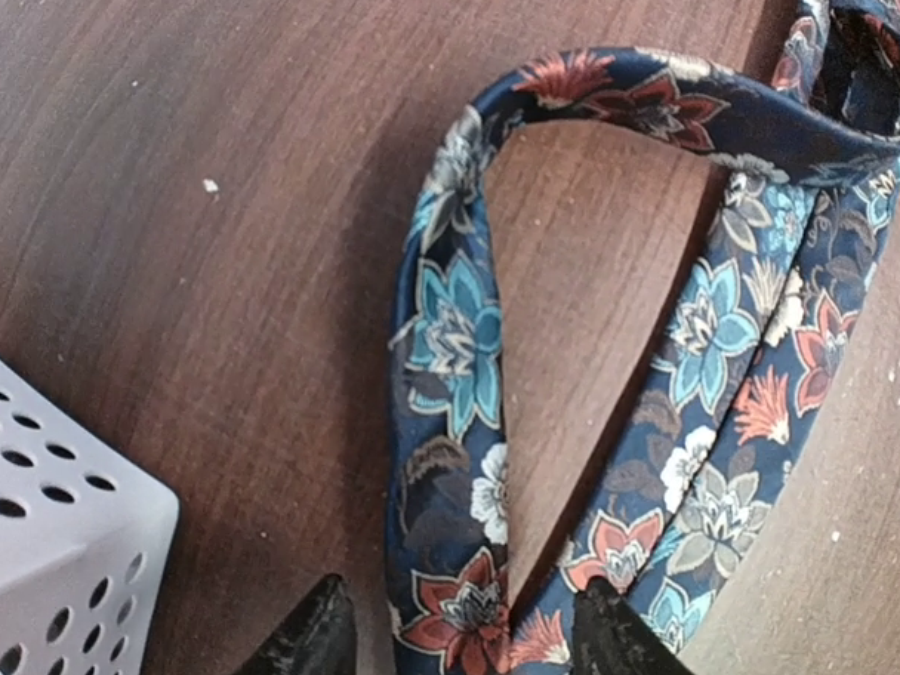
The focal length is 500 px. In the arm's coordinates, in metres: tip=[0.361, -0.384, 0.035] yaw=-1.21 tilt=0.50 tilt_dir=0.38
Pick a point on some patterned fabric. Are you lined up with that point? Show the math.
Patterned fabric: at (816, 144)
Where the gripper would land: (464, 581)
Offset right in the picture ~ 0.087 m
Offset up in the picture ~ 0.102 m
Picture right, in the arm's axes = (cos(yaw), sin(yaw)) = (cos(-1.21), sin(-1.21)) = (0.353, -0.936)
Picture up, in the arm's axes = (-sin(yaw), cos(yaw)) = (0.936, 0.353)
Move = offset right * picture right + offset up * picture up = 0.087 * (0.353, -0.936) + 0.102 * (0.936, 0.353) = (0.126, -0.045) m
Goal = tip + move = (0.361, -0.384) + (0.126, -0.045) = (0.487, -0.429) m
Distance to move = sqrt(0.126**2 + (-0.045)**2) = 0.134 m
Lined up (within 0.02 m)? 0.134 >= 0.02, so no
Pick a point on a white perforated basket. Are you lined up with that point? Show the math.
White perforated basket: at (71, 521)
Where the gripper would land: (464, 581)
Offset right in the picture ~ -0.077 m
Offset up in the picture ~ 0.016 m
Picture right, in the arm's axes = (cos(yaw), sin(yaw)) = (cos(-1.21), sin(-1.21)) = (0.353, -0.936)
Picture up, in the arm's axes = (-sin(yaw), cos(yaw)) = (0.936, 0.353)
Move = offset right * picture right + offset up * picture up = -0.077 * (0.353, -0.936) + 0.016 * (0.936, 0.353) = (-0.012, 0.078) m
Goal = tip + move = (0.361, -0.384) + (-0.012, 0.078) = (0.349, -0.306) m
Distance to move = sqrt((-0.012)**2 + 0.078**2) = 0.079 m
Lined up (within 0.02 m)? 0.079 >= 0.02, so no
